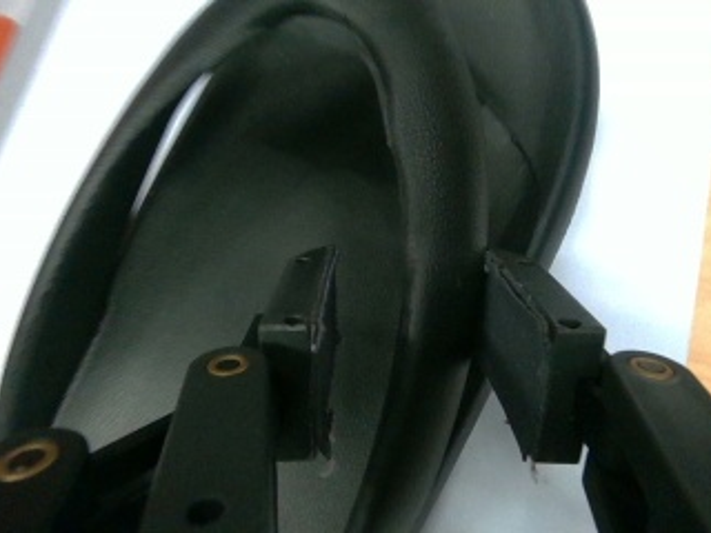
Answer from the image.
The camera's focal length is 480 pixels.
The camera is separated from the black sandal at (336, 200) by 12.9 centimeters.
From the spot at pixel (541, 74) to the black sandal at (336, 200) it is 7.1 centimeters.
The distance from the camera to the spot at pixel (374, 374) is 11.8 centimeters.
